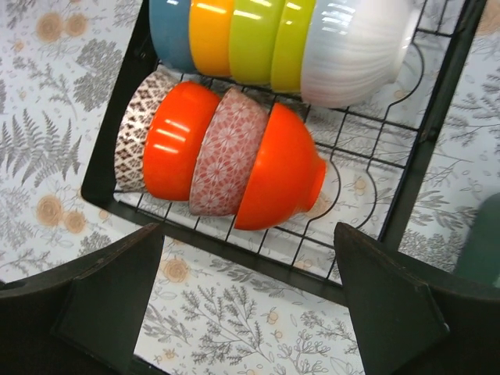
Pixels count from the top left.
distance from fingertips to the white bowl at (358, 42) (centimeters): 15
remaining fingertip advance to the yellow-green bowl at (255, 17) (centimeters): 16
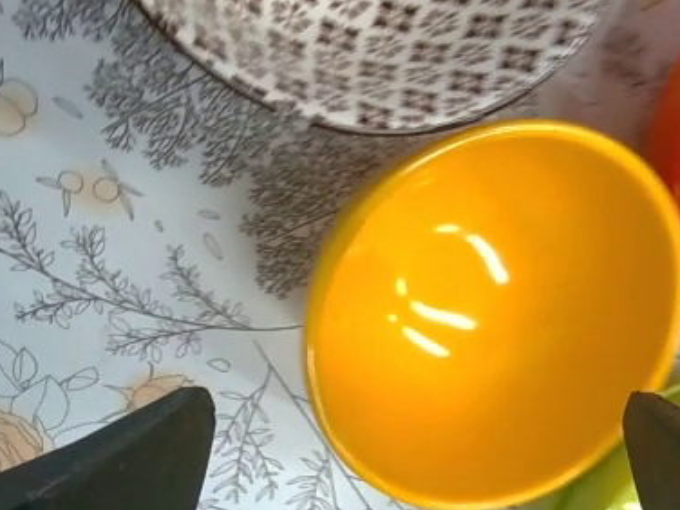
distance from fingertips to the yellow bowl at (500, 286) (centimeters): 8
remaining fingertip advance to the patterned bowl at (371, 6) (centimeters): 9
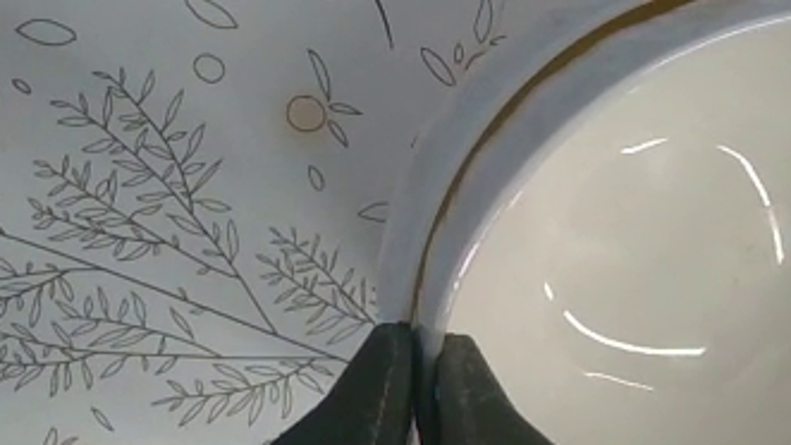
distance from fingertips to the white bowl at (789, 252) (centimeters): 9
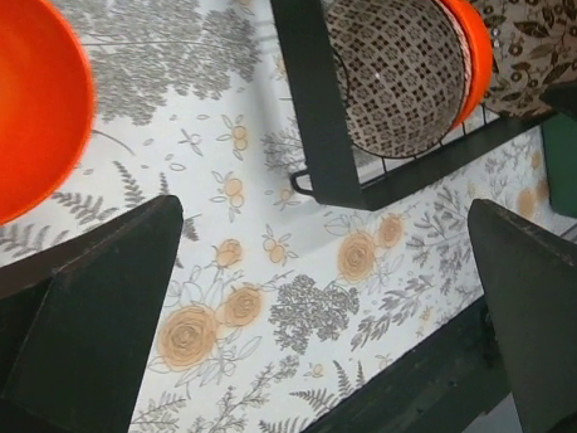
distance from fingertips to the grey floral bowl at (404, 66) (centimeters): 20
